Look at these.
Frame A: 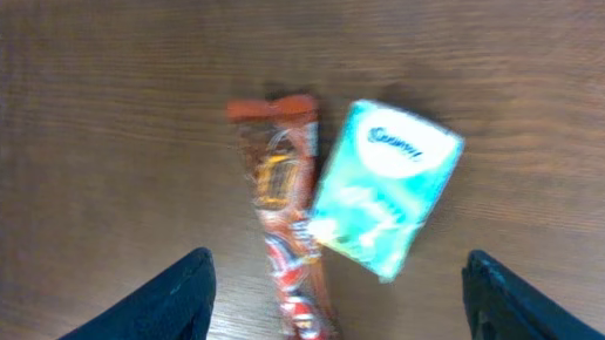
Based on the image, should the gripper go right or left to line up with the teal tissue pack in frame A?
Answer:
right
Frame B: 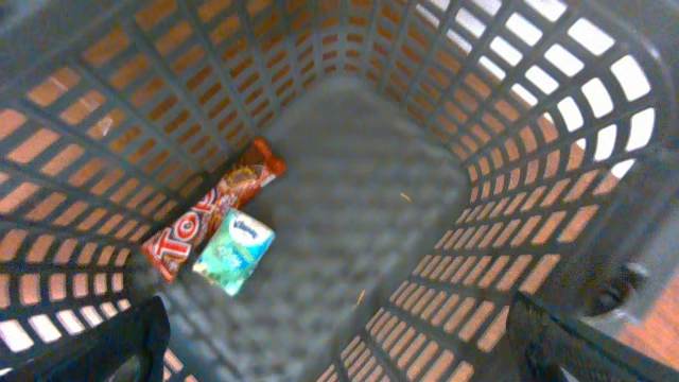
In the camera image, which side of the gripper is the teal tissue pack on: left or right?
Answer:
left
